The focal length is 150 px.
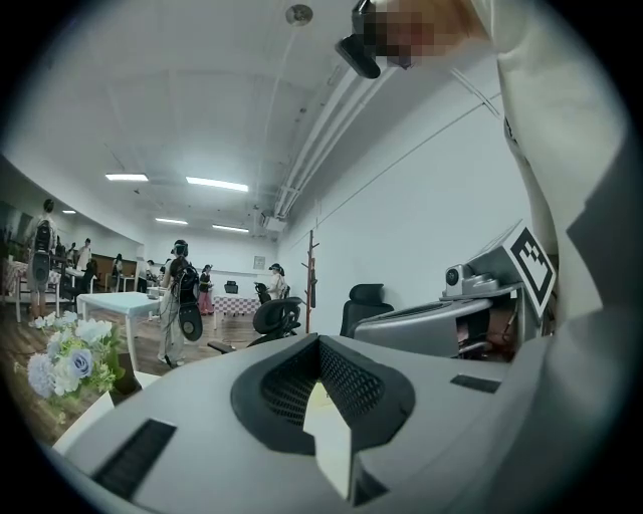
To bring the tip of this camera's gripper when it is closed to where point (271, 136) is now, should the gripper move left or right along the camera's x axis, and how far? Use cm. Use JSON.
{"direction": "left", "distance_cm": 86.9}

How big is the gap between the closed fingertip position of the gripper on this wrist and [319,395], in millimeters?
419

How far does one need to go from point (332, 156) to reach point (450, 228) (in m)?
2.273

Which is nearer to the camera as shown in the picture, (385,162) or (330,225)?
(385,162)

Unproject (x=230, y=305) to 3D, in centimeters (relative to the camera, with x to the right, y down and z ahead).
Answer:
(-207.0, 116.5, 310.3)

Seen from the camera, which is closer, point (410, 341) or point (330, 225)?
point (410, 341)

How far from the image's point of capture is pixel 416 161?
0.929m

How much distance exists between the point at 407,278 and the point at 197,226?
6.843 m

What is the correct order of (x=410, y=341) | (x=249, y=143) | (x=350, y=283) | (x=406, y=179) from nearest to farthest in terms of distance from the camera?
1. (x=410, y=341)
2. (x=406, y=179)
3. (x=350, y=283)
4. (x=249, y=143)

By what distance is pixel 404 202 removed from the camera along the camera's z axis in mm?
1045

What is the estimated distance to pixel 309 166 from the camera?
1.976 m

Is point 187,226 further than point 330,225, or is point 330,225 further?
point 187,226

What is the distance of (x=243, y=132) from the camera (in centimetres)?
208.2

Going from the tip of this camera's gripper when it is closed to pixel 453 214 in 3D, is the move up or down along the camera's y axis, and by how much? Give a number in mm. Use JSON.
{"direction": "up", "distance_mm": 295}

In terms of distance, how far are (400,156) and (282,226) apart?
412.0cm

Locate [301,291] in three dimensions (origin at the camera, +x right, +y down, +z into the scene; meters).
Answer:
(-0.380, 0.751, 3.060)

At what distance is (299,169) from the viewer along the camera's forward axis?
2.211m

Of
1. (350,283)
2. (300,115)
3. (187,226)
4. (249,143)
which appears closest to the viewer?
(350,283)

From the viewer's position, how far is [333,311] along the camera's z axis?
72.07 inches

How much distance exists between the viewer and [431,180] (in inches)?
32.72

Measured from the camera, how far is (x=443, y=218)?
2.501 ft

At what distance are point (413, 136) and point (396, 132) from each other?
0.788 ft

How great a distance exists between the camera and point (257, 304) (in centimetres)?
334.6

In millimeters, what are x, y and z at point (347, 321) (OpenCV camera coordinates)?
(231, 575, 1233)

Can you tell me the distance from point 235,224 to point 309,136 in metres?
5.055

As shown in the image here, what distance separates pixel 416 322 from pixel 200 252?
6676 mm

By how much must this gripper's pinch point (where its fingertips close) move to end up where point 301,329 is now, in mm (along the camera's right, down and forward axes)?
(-358, 1369, 2590)
